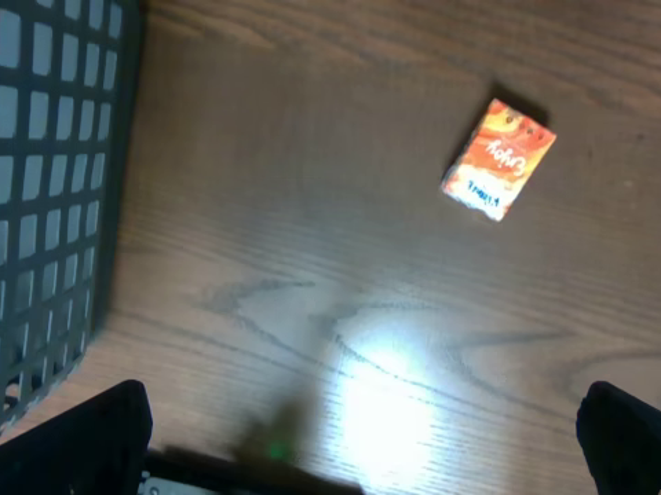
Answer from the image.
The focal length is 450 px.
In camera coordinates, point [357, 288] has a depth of 38.1 cm.
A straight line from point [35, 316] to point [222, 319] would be 14.0 cm long.
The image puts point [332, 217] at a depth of 37.3 cm.
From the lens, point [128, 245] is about 40.8 cm away.
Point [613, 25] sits 31.2 cm from the camera.
